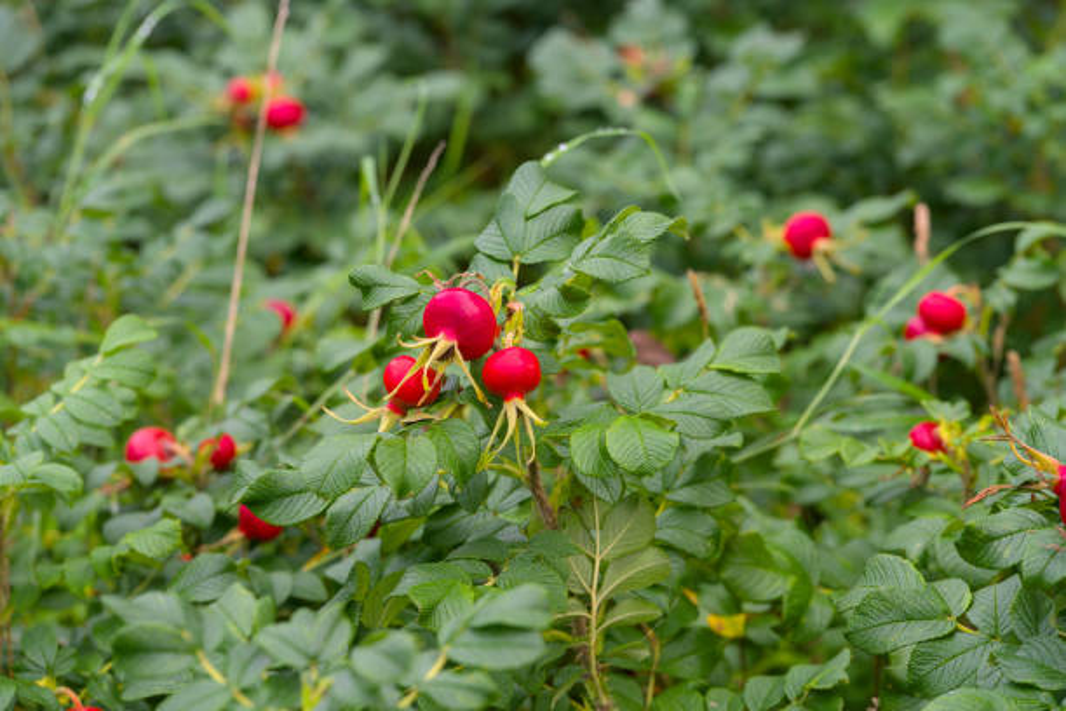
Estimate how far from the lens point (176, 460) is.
Depth: 72.8 centimetres.
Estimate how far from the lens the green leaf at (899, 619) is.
Depth: 57.1 centimetres.
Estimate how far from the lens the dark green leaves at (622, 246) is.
Depth: 56.4 centimetres.
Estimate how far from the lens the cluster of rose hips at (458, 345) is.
Depth: 55.6 centimetres.
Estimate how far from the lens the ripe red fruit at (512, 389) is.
Depth: 55.7 centimetres.
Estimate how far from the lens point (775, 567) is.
Depth: 66.8 centimetres.
